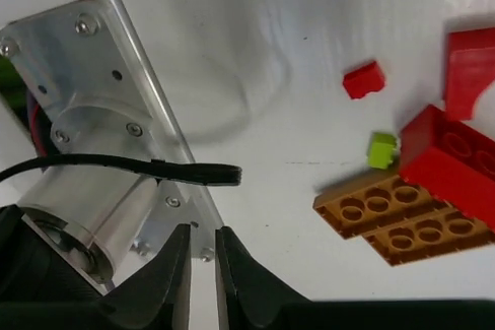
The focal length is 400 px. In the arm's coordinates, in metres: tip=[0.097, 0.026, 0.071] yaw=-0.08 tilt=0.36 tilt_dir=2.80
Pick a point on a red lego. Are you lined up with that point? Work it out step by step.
Red lego: at (464, 168)
Spot straight below the gripper: (230, 170)
Error right in the image: about 0.091 m
Error up in the image: about 0.011 m
Image right, in the arm's axes = (cos(yaw), sin(yaw)) = (cos(-0.08), sin(-0.08)) = (0.997, -0.080)
Image up, in the arm's axes = (-sin(yaw), cos(yaw)) = (0.080, 0.997)
Move = error right * image right + error up * image up = 0.091 * (0.997, -0.080) + 0.011 * (0.080, 0.997) = (0.092, 0.004) m
Goal = tip + move = (0.097, 0.026) + (0.092, 0.004) = (0.189, 0.030) m
Distance to move = sqrt(0.092^2 + 0.004^2) = 0.092 m
Lined up (within 0.02 m)? 0.092 >= 0.02, so no
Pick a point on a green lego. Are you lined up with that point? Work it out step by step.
Green lego: at (382, 142)
Spot straight below the gripper: (230, 170)
Error right in the image: about 0.062 m
Error up in the image: about -0.003 m
Image right, in the arm's axes = (cos(yaw), sin(yaw)) = (cos(-0.08), sin(-0.08)) = (0.997, -0.080)
Image up, in the arm's axes = (-sin(yaw), cos(yaw)) = (0.080, 0.997)
Move = error right * image right + error up * image up = 0.062 * (0.997, -0.080) + (-0.003) * (0.080, 0.997) = (0.062, -0.008) m
Goal = tip + move = (0.097, 0.026) + (0.062, -0.008) = (0.159, 0.018) m
Distance to move = sqrt(0.062^2 + (-0.008)^2) = 0.063 m
Lined up (within 0.02 m)? 0.063 >= 0.02, so no
